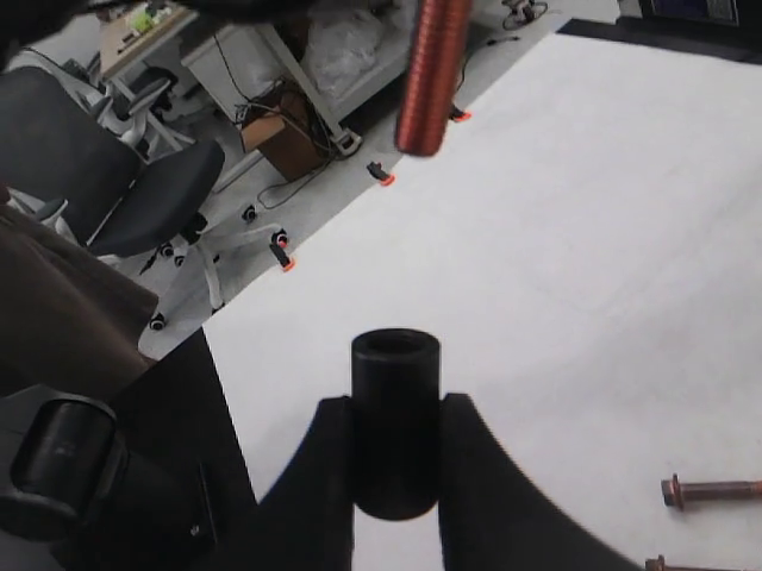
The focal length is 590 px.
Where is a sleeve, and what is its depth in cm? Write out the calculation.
Location: (397, 435)
Opposite edges: (396, 328), (396, 520)
Size in pixels = 520 - 328 = 192 px
Actual size ≈ 3.5 cm
Depth = focal length * actual size / size in pixels = 590 * 3.5 / 192 = 10.8 cm
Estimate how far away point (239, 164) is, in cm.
316.6
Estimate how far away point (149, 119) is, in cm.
312.5
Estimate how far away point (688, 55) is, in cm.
60.6
